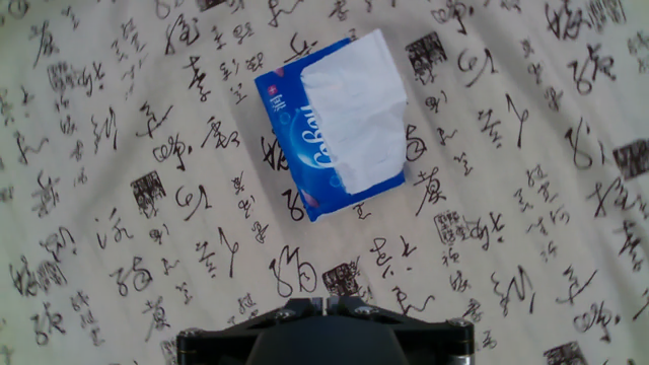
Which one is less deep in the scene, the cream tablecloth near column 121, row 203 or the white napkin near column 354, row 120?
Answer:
Pretty sure it's the white napkin.
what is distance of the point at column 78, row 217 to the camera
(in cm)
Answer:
That's 47.7 cm.
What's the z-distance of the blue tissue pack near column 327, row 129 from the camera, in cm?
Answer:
Roughly 39.2 cm from the viewpoint.
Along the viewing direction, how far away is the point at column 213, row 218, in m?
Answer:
Maybe 0.461 m.
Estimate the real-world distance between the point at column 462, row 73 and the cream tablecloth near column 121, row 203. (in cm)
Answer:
Roughly 36.2 cm.
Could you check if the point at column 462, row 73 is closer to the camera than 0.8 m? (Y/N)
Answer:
Y
